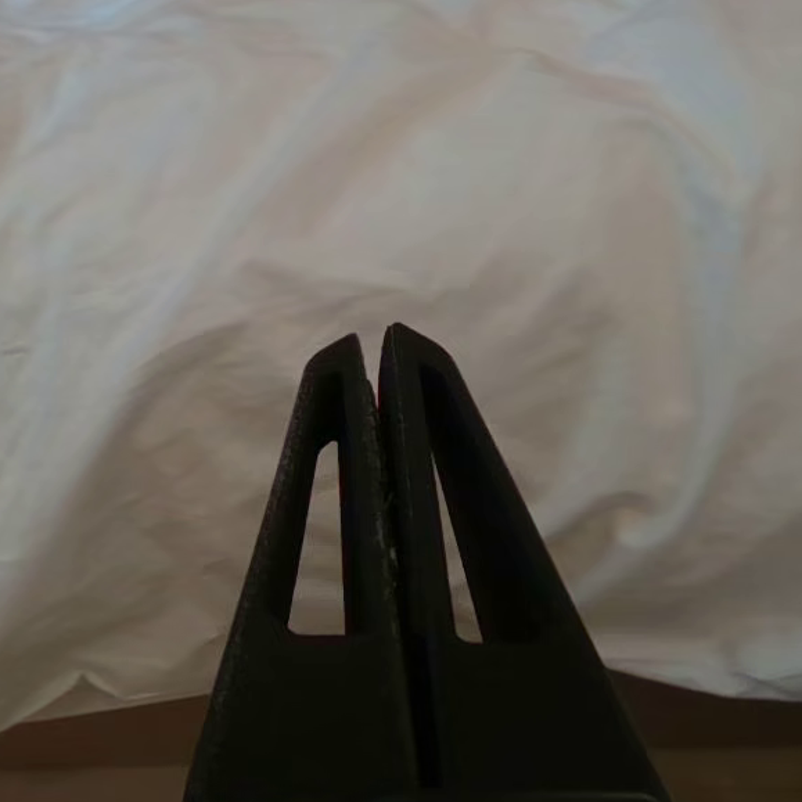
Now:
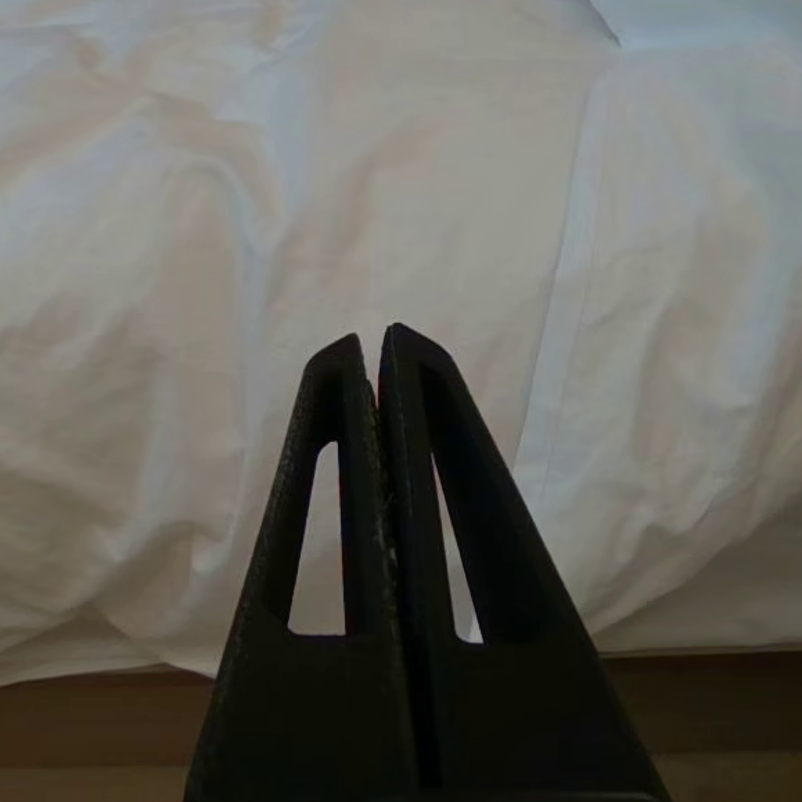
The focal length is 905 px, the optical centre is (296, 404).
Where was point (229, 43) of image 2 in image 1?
[570, 0]
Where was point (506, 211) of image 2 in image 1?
out of view
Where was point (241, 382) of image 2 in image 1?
[704, 344]
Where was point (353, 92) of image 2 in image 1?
[763, 43]
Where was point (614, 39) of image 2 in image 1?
out of view
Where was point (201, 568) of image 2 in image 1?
[632, 543]
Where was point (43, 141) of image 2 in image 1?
[431, 97]
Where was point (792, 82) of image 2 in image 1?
out of view
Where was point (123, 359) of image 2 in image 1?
[571, 321]
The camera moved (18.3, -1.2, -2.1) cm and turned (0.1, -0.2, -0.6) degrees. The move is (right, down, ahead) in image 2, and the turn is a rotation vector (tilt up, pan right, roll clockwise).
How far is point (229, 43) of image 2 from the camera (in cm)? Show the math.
Same point in image 1: (570, 0)
Lens distortion: small
With the camera's turn undone = (570, 0) rotated by (-0.1, 0.2, 0.6) degrees = (577, 4)
Parallax in x = 577 - 229 = 348 px
Pixels from centre = 577 - 296 = 281 px
Depth = (focal length · move right - pixels from centre · move ahead) / parallax = (905 · 18.3 - 281 · (-2.1)) / 348 = (16561.5 - (-590.1)) / 348 = 17151.6 / 348 = 49.3 cm
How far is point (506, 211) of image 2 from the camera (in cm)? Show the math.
Same point in image 1: out of view, so can't triangulate
Depth ≈ 36.5 cm
